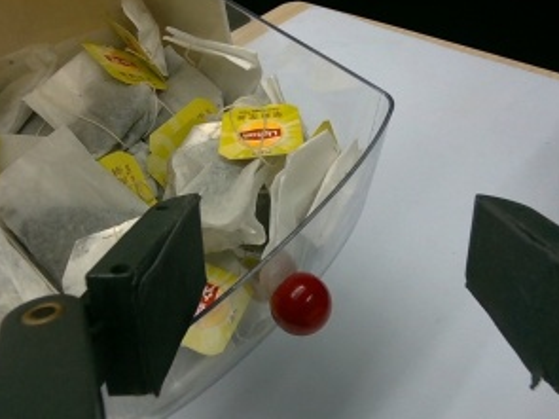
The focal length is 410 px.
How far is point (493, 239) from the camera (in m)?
0.09
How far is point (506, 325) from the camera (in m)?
0.08
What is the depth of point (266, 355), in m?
0.23
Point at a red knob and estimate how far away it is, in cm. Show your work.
Pixel: (300, 302)
Edges: (280, 284), (323, 327)
Span in pixels = √((323 − 280)² + (327 − 284)²) = 61 px
True span ≈ 1.7 cm
Depth = focal length × true span ÷ span in pixels = 410 × 1.7 ÷ 61 = 11.4 cm
